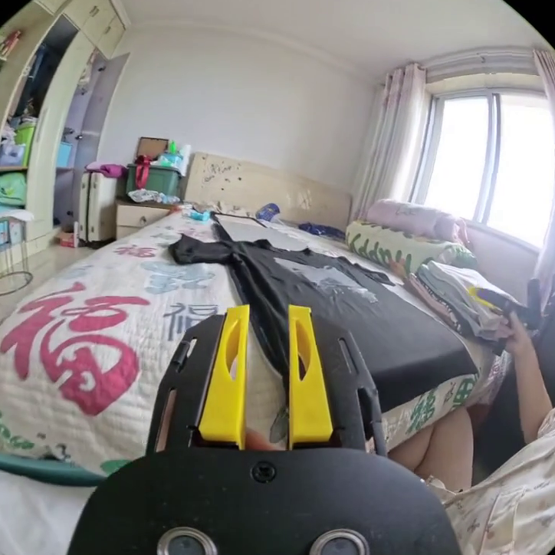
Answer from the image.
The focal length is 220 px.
| real distance pixel (376,179) to pixel (432,390) | 3.09 m |
| distance camera to pixel (313,161) | 3.10 m |
| lens-to-pixel (376,179) distance | 2.79 m |
| more distant: pixel (433,290) or pixel (327,170) | pixel (327,170) |
| pixel (432,390) z-depth | 0.43 m |
| camera depth of pixel (263,186) | 3.00 m |
| camera range to pixel (429,264) | 1.06 m |
| distance pixel (429,264) to pixel (313,161) | 2.68 m |
